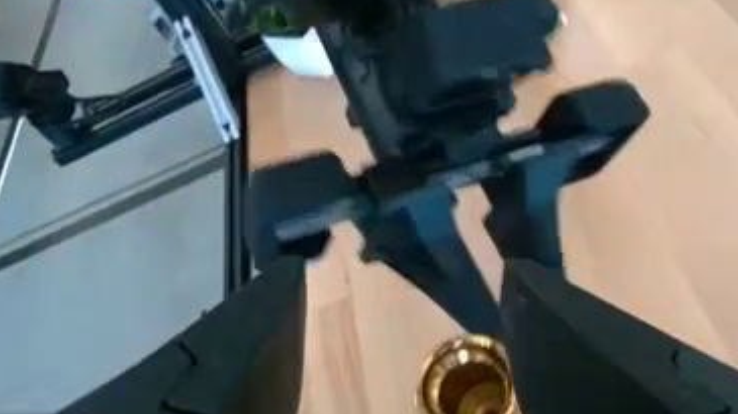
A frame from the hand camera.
Q: Estimate how far from the lens point [150, 198] is.
A: 2235 mm.
Q: From the camera, how far is point [102, 406]?
A: 62 mm.
Q: How far does the camera sit from point [13, 136]?
A: 2965 mm.
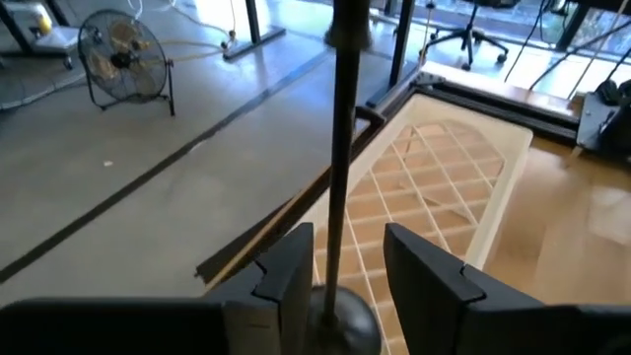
Q: Estimate how far from the lens the black stem near [344, 148] is.
A: 92 mm.
Q: From the camera, how far is point [450, 233]?
A: 262 mm.
Q: How far does the camera sit from point [144, 90]?
A: 2108 mm.
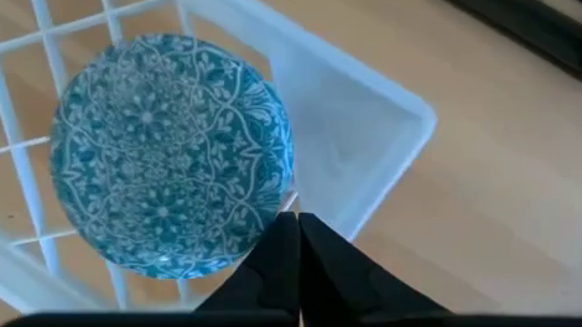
Q: Estimate how far from the lens the blue patterned disc near [171, 152] is.
A: 99 mm.
Q: From the camera, how far is point [259, 180]?
A: 100 mm.
Q: How far does the camera sit from point [497, 123]?
A: 273 mm.
